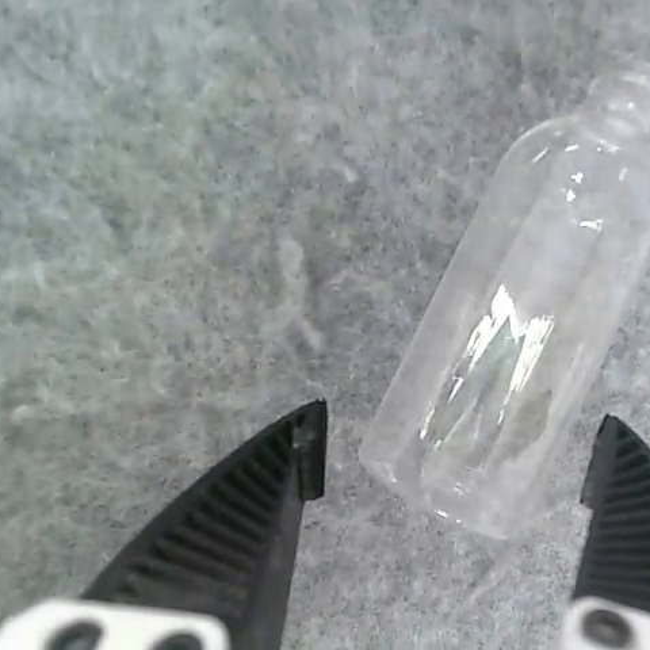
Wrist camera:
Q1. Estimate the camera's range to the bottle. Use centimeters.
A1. 17.3cm.

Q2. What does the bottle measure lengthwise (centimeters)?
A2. 13.9cm.

